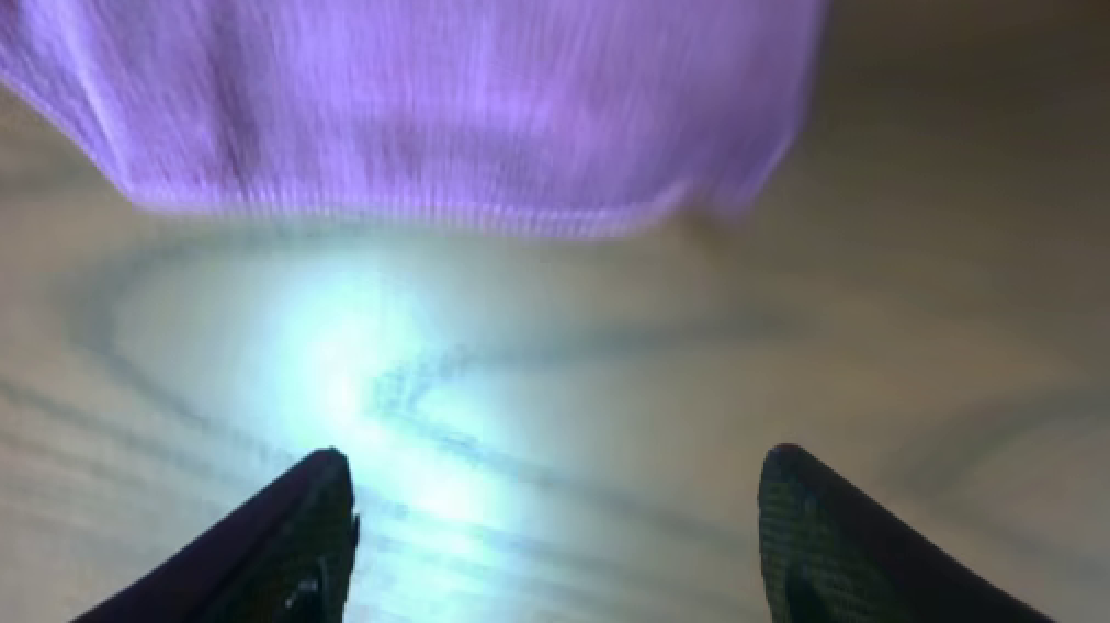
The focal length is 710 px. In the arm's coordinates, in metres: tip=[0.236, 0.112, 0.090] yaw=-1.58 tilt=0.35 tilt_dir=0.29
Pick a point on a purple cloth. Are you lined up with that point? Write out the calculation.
Purple cloth: at (488, 36)
Spot straight below the gripper: (587, 336)
Error right in the picture ~ -0.027 m
Error up in the picture ~ 0.079 m
Picture right, in the arm's axes = (cos(yaw), sin(yaw)) = (cos(-1.58), sin(-1.58)) = (-0.009, -1.000)
Picture up, in the arm's axes = (-sin(yaw), cos(yaw)) = (1.000, -0.009)
Move = error right * picture right + error up * picture up = -0.027 * (-0.009, -1.000) + 0.079 * (1.000, -0.009) = (0.079, 0.026) m
Goal = tip + move = (0.236, 0.112) + (0.079, 0.026) = (0.315, 0.138) m
Distance to move = sqrt(0.079**2 + 0.026**2) = 0.083 m
Lined up (within 0.02 m)? 0.083 >= 0.02, so no
